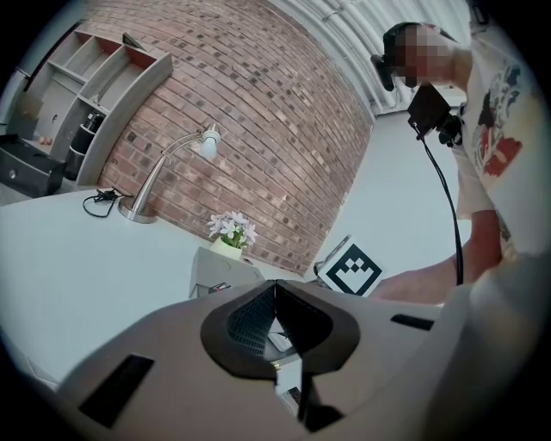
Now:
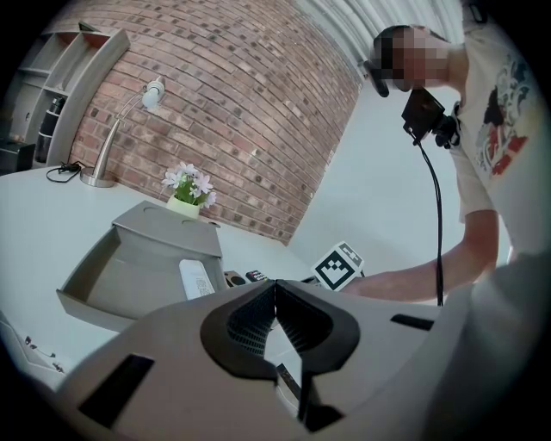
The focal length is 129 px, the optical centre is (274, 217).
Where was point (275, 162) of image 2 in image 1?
[300, 205]
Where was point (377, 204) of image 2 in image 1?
[385, 244]
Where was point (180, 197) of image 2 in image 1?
[228, 242]
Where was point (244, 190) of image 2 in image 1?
[273, 230]
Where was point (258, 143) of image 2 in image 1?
[288, 189]
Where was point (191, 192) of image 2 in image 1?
[241, 239]
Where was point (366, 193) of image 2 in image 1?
[375, 234]
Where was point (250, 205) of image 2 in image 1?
[276, 243]
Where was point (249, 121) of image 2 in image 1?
[282, 169]
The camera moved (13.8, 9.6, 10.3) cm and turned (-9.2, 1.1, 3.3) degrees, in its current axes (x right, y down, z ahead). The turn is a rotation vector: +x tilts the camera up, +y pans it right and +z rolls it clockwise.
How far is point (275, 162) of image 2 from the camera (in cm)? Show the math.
Same point in image 1: (300, 205)
Lens distortion: small
Corrected for the turn = (300, 205) rotated by (9.2, -1.1, -3.3) degrees = (297, 182)
Shift in x = 297 - 275 = 22 px
Pixels from centre = 297 - 274 = 23 px
Depth = (focal length * move right - pixels from centre * move ahead) / shift = (129 * 13.8 - 23 * 10.3) / 22 = (1780.2 - 236.9) / 22 = 1543.3 / 22 = 70.1 cm
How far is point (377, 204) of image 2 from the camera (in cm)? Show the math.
Same point in image 1: (385, 244)
Lens distortion: too large to triangulate
Estimated depth: about 61.8 cm
